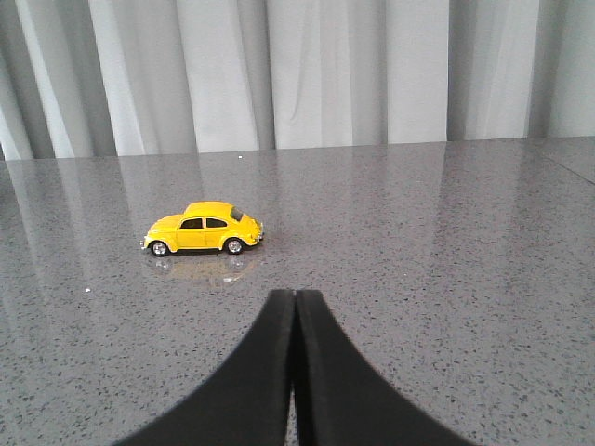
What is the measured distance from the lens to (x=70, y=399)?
264 mm

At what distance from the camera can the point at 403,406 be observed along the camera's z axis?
6.7cm

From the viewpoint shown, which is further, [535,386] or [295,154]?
[295,154]

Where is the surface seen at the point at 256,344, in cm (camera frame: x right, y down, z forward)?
(-0.7, 2.4, 8.5)

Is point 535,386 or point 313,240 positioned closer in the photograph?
point 535,386

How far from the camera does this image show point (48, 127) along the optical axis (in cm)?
75.8

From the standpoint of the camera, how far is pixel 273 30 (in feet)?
2.22

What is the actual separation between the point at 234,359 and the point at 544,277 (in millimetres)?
347

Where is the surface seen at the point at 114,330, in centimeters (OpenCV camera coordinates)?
(-12.5, 8.2, 32.2)

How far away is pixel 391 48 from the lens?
68.7cm

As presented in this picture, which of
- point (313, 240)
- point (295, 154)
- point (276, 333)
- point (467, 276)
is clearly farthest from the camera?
point (295, 154)

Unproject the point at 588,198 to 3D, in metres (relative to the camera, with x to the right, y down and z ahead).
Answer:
(0.320, -0.015, 0.503)

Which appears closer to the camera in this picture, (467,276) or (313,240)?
(467,276)

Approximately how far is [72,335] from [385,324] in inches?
8.45

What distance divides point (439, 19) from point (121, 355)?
0.61 m

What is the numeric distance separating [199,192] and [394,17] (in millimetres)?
381

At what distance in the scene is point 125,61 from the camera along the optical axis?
71.7cm

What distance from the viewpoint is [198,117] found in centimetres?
74.6

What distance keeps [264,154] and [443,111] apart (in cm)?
29.0

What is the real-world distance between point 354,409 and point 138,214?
493 millimetres

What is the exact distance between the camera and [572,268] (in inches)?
14.53

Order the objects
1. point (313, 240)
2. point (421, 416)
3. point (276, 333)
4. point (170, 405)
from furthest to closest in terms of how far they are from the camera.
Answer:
point (313, 240) > point (170, 405) > point (276, 333) > point (421, 416)

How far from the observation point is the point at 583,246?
0.40m
